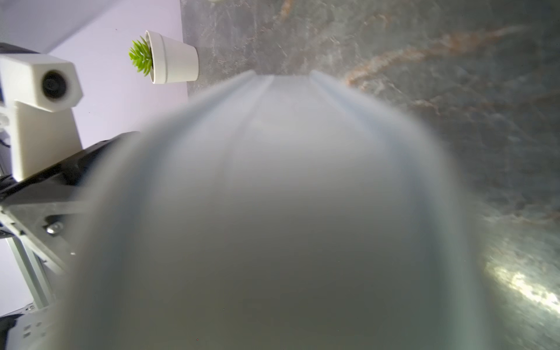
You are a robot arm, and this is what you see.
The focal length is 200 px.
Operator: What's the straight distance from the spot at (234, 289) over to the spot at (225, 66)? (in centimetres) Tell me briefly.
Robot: Best guess: 32.6 cm.
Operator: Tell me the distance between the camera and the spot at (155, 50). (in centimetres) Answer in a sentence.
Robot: The depth is 36.0 cm.
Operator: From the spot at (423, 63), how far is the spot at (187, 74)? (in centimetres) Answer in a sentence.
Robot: I'd say 43.8 cm.
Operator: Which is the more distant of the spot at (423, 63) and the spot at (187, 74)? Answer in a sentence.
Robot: The spot at (187, 74) is the more distant one.
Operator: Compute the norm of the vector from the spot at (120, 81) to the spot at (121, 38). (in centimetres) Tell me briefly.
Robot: Just about 9.0 cm.
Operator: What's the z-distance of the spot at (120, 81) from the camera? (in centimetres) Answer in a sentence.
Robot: Its depth is about 48.9 cm.
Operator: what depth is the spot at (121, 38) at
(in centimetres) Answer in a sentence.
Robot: It's 46.1 cm away.
